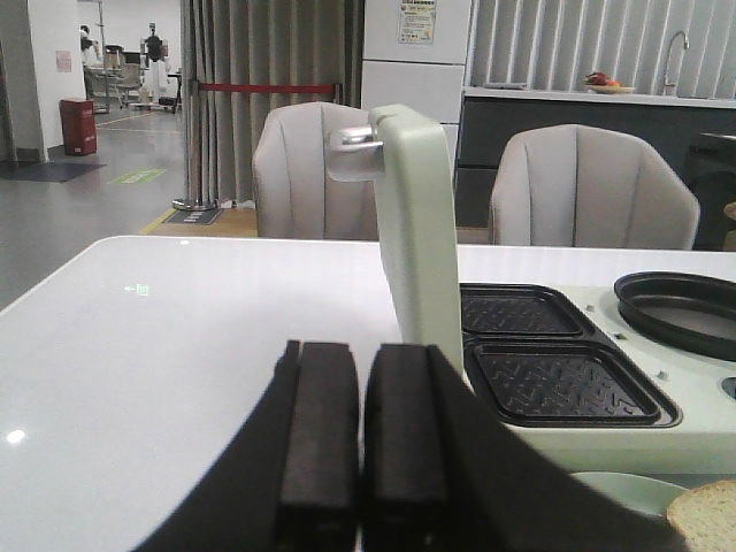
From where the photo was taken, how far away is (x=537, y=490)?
0.228ft

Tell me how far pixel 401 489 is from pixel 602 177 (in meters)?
1.45

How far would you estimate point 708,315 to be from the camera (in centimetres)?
55.3

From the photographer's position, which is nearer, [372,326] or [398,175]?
[398,175]

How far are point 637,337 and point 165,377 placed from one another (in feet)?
1.35

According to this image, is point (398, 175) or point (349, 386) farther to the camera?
point (398, 175)

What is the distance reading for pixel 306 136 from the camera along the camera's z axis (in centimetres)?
172.6

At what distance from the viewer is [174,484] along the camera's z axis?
14.92 inches

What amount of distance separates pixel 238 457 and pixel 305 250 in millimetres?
795

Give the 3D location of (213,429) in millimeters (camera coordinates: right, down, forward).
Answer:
(-120, 138, 436)

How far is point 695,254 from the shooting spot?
941 mm

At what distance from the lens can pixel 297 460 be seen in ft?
0.26

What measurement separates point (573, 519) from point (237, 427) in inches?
16.15

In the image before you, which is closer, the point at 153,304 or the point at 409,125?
the point at 409,125

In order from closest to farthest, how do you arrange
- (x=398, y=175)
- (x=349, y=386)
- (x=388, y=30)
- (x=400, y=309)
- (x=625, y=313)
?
(x=349, y=386), (x=398, y=175), (x=400, y=309), (x=625, y=313), (x=388, y=30)

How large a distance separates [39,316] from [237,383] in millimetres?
261

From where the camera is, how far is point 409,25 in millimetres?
3116

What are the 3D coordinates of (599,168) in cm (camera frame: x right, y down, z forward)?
(56.8, -20.2, 139.7)

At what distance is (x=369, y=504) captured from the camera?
0.253 ft

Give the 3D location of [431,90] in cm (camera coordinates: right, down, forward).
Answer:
(35.7, -91.1, 321.6)

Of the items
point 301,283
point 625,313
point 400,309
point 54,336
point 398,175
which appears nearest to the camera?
point 398,175

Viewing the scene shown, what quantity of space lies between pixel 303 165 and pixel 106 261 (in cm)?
99.6

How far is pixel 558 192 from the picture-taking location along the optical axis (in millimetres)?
1401
